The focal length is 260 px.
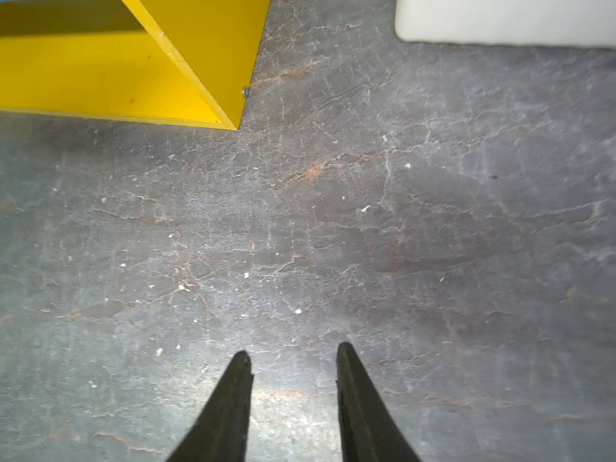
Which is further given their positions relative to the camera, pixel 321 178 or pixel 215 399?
pixel 321 178

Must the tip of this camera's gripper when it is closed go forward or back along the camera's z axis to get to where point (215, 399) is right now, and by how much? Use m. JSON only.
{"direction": "back", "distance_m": 0.026}

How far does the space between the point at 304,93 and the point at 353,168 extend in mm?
87

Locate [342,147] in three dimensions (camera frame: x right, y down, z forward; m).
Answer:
(0.029, -0.069, 0.229)

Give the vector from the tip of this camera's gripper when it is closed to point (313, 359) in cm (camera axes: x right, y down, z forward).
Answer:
(1.1, 4.4, 10.6)

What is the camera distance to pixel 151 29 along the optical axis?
14.7 cm

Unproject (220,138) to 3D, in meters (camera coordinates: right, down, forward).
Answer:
(-0.089, -0.087, 0.253)

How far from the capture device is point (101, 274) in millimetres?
249

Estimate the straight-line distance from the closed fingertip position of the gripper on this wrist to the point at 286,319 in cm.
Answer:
11.6

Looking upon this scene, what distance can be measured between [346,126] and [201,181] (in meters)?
0.15

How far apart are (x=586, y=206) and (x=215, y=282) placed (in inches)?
11.05

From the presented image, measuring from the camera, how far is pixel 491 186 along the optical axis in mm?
203

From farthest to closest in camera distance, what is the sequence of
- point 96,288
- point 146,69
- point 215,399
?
point 146,69 → point 96,288 → point 215,399

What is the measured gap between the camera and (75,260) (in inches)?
10.12

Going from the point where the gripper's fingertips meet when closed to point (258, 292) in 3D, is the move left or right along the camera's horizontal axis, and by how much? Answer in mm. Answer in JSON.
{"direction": "left", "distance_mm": 36}

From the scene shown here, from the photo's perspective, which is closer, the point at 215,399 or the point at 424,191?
the point at 215,399

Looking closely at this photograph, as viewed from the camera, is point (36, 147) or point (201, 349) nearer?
point (201, 349)

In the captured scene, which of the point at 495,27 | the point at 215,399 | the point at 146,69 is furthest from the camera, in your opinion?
the point at 146,69

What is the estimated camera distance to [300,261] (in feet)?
0.71

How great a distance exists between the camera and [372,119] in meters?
0.23

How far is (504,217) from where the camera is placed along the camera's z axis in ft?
0.65

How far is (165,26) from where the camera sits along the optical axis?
149 millimetres

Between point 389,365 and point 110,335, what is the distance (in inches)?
9.83

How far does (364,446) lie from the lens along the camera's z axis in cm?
6.6

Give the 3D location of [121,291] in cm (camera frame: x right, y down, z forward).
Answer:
(-18.3, 5.5, 24.1)

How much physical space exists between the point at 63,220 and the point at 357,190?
1.050ft

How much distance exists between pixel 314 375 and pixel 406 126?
0.20m
